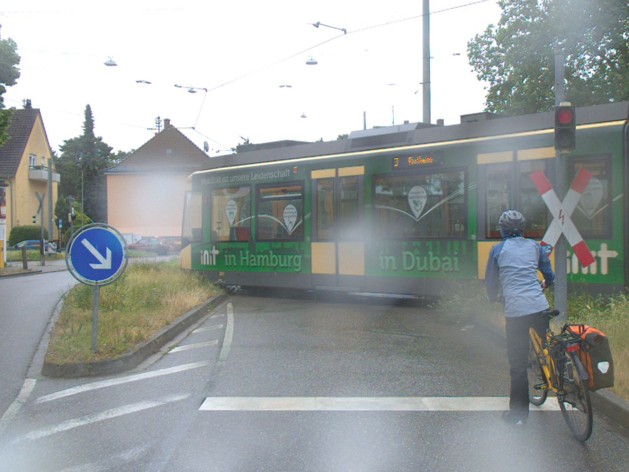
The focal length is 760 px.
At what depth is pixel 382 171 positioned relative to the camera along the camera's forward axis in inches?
584

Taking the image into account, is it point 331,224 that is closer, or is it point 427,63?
point 331,224

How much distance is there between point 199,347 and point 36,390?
1.80 meters

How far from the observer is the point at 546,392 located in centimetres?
630

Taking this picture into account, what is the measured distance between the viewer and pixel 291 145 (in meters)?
17.9

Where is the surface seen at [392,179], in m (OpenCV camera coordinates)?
(1.83, -1.25, 17.65)

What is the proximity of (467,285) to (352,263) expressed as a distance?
3.71 metres

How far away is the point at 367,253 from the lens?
1507cm

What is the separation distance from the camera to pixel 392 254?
14625 mm

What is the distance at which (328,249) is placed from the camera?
15883mm

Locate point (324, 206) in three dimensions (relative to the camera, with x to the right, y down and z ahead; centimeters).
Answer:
(23, -63, 1674)

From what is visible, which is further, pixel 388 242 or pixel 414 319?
pixel 388 242

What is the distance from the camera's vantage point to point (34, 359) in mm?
8531

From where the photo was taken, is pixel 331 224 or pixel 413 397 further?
pixel 331 224

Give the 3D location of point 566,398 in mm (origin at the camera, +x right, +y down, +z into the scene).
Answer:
(1783, 1098, 5283)

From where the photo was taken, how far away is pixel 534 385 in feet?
19.6

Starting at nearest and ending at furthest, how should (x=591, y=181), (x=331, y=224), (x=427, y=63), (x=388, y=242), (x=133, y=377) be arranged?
(x=133, y=377) < (x=591, y=181) < (x=388, y=242) < (x=331, y=224) < (x=427, y=63)

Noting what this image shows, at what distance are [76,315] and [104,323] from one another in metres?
1.05

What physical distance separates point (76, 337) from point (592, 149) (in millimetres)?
8045

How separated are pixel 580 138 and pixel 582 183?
2449 mm

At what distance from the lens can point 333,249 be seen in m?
15.7

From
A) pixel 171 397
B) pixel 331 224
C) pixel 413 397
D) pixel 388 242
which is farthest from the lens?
pixel 331 224

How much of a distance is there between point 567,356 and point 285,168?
11688 millimetres
